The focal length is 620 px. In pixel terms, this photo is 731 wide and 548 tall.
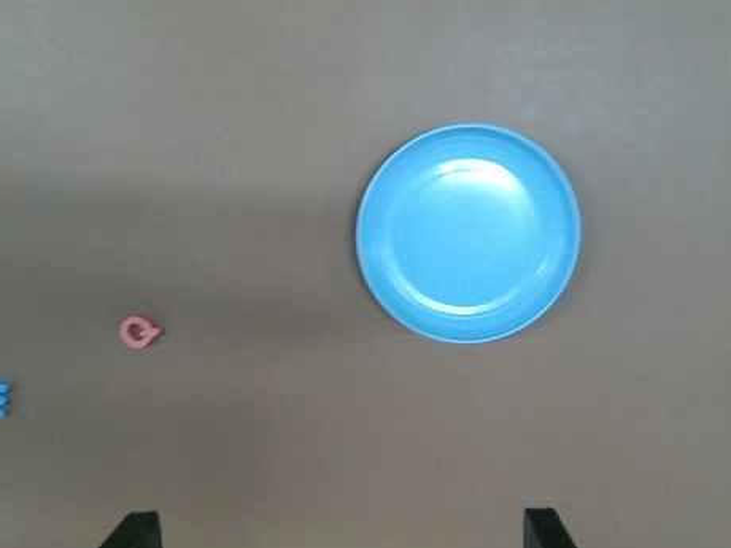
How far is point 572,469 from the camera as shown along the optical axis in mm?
610

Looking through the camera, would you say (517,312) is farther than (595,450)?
No

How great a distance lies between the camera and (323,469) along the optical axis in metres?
0.633

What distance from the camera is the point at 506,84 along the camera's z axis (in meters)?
0.539

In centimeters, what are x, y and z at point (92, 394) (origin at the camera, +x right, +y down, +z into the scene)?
(-28.1, 12.5, 63.7)

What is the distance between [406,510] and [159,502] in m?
0.265

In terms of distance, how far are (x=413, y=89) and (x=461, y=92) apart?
0.138 ft

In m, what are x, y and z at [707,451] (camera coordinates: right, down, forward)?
(0.342, 0.178, 0.594)

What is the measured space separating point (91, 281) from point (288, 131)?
247 mm

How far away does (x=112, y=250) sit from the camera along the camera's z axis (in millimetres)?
602

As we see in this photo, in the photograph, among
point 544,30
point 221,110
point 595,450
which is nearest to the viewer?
point 544,30

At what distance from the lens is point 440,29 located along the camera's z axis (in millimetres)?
534

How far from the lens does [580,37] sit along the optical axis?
52.5cm

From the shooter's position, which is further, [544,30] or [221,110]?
[221,110]

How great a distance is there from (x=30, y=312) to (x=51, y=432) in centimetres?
13.3

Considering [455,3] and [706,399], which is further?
[706,399]

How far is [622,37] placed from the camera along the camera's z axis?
522 millimetres

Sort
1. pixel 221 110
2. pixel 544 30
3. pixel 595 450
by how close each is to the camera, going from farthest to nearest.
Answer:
pixel 595 450 → pixel 221 110 → pixel 544 30

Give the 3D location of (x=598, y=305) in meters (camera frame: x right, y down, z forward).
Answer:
(0.220, 0.030, 0.572)

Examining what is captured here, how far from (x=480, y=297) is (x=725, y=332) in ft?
0.772

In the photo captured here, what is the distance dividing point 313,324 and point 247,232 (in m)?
0.109

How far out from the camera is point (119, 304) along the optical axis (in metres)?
0.614

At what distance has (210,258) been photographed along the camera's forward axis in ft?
1.953
